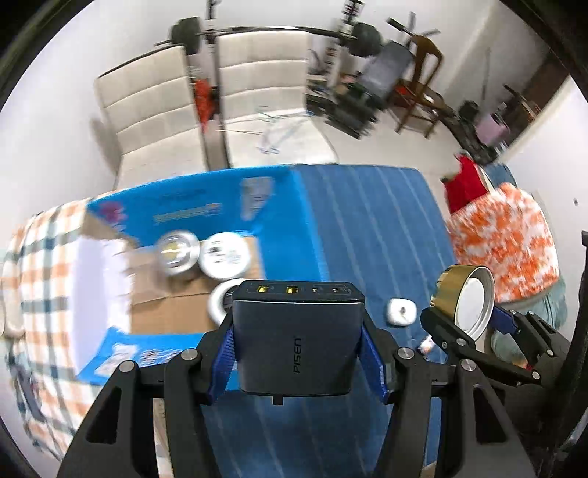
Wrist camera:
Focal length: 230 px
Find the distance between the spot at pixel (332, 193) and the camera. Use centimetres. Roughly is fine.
Looks like 41 centimetres.
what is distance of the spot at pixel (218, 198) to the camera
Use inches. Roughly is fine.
Its depth is about 11 inches.
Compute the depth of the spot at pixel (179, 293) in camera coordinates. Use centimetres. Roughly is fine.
Depth: 31 centimetres.
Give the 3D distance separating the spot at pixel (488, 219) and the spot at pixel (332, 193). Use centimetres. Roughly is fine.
About 63 centimetres.
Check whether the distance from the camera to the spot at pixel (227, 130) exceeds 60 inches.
no
